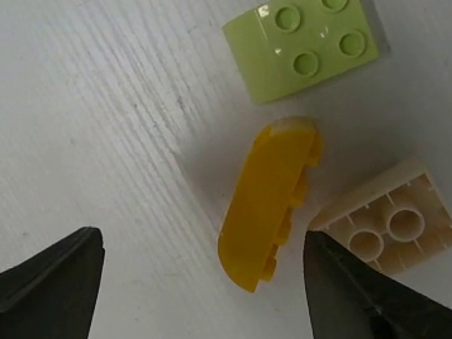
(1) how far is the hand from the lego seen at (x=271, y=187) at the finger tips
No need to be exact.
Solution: Approximately 0.04 m
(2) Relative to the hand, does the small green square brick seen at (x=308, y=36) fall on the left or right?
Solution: Right
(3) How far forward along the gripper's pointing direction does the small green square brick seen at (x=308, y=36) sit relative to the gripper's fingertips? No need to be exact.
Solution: Approximately 0.06 m
